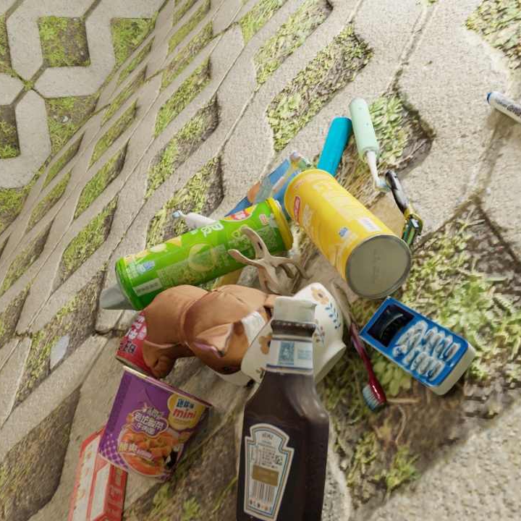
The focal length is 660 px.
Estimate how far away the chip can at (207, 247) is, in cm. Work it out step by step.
Opposite edges: (99, 298), (287, 222)
Physical size across the line of sight ≈ 25.5 cm
Apparent size = √((287 − 99)² + (298 − 222)²) = 203 px
Distance = focal length × physical size / apparent size = 660 × 25.5 / 203 = 82.9 cm
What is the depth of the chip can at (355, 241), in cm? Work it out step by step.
Opposite edges: (290, 180), (398, 287)
Physical size across the line of sight ≈ 16.6 cm
Apparent size = √((398 − 290)² + (287 − 180)²) = 152 px
Distance = focal length × physical size / apparent size = 660 × 16.6 / 152 = 72.1 cm
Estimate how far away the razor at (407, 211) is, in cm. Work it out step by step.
Opposite edges: (391, 169), (413, 245)
Physical size across the line of sight ≈ 8.4 cm
Apparent size = √((413 − 391)² + (245 − 169)²) = 79 px
Distance = focal length × physical size / apparent size = 660 × 8.4 / 79 = 70.2 cm
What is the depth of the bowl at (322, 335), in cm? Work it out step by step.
Opposite edges: (335, 298), (253, 380)
Physical size across the line of sight ≈ 11.1 cm
Apparent size = √((335 − 253)² + (380 − 298)²) = 116 px
Distance = focal length × physical size / apparent size = 660 × 11.1 / 116 = 63.2 cm
